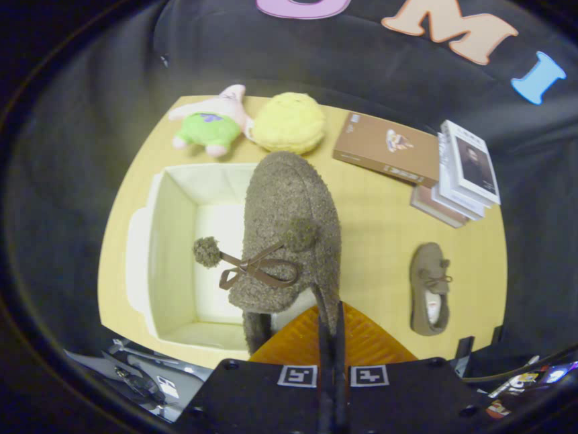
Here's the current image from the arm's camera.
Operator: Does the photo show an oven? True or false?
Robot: false
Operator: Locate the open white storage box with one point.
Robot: x=170, y=207
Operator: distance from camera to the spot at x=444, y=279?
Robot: Its depth is about 32.1 centimetres.
